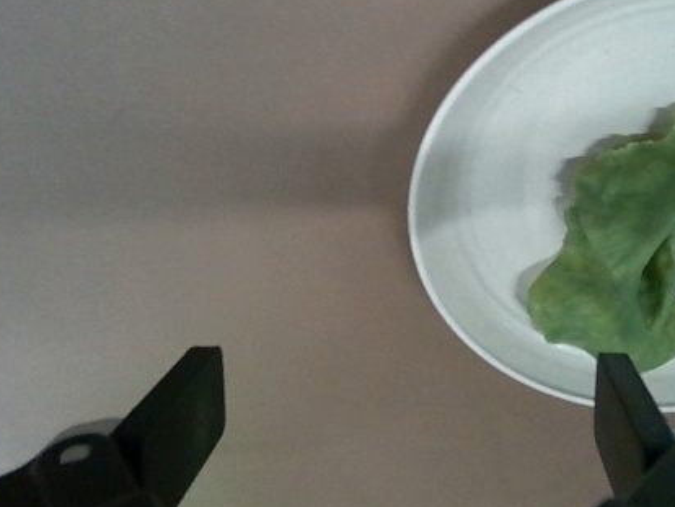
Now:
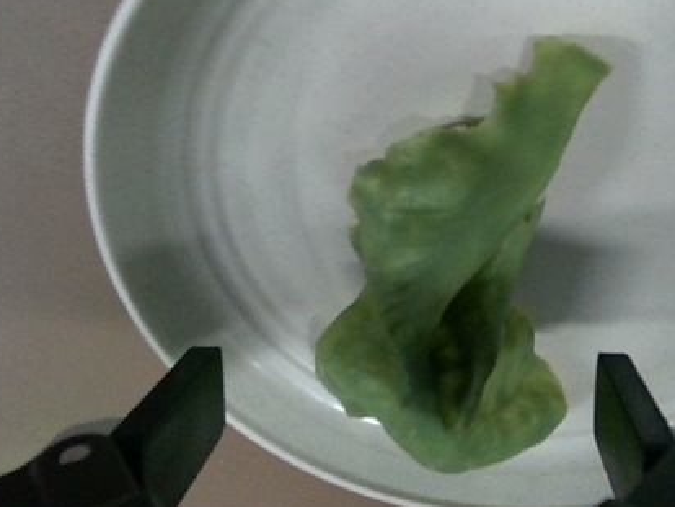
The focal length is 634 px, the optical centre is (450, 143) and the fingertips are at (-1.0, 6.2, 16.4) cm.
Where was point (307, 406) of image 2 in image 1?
[513, 337]
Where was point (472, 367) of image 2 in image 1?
[662, 290]
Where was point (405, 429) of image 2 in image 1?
[611, 336]
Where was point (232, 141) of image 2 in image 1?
[484, 153]
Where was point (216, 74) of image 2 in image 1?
[485, 111]
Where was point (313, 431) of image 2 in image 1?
[519, 353]
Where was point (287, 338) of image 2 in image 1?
[500, 289]
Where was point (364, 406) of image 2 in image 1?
[577, 326]
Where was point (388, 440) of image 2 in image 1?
[580, 355]
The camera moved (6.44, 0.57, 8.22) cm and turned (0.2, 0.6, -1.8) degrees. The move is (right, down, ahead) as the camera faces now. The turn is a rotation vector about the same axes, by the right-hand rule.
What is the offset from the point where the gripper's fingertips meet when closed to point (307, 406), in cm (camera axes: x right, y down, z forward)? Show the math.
Match in image 1: (513, 337)
Lens distortion: small
Without the rotation = (513, 337) rotated by (-0.2, -0.6, 1.8) degrees = (500, 341)
Disparity in x = 500 - 307 = 193 px
Pixels from centre = 500 - 450 = 50 px
Depth = (focal length * move right - pixels from centre * move ahead) / disparity = (634 * 6.44 - 50 * 8.22) / 193 = (4082.96 - 411) / 193 = 3671.96 / 193 = 19.0 cm
Right of the camera = (x - centre x) * depth / focal length = (307 - 450) * 19.0 / 634 = -4.3 cm
Down from the camera = (y - centre y) * depth / focal length = (406 - 143) * 19.0 / 634 = 7.9 cm
Offset = (right, down, depth) - fingertips = (-4.3, 7.9, 19.0) - (-1.0, 6.2, 16.4) = (-3.3, 1.7, 2.6) cm
Between the fingers? no
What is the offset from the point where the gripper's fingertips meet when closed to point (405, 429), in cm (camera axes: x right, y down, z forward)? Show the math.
Match in image 1: (611, 336)
Lens distortion: small
Without the rotation = (611, 336) rotated by (-0.2, -0.6, 1.8) degrees = (598, 343)
Disparity in x = 598 - 405 = 193 px
Pixels from centre = 598 - 450 = 148 px
Depth = (focal length * move right - pixels from centre * move ahead) / disparity = (634 * 6.44 - 148 * 8.22) / 193 = (4082.96 - 1216.56) / 193 = 2866.4 / 193 = 14.9 cm
Right of the camera = (x - centre x) * depth / focal length = (405 - 450) * 14.9 / 634 = -1.1 cm
Down from the camera = (y - centre y) * depth / focal length = (429 - 143) * 14.9 / 634 = 6.7 cm
Offset = (right, down, depth) - fingertips = (-1.1, 6.7, 14.9) - (-1.0, 6.2, 16.4) = (-0.1, 0.5, -1.5) cm
Between the fingers? yes
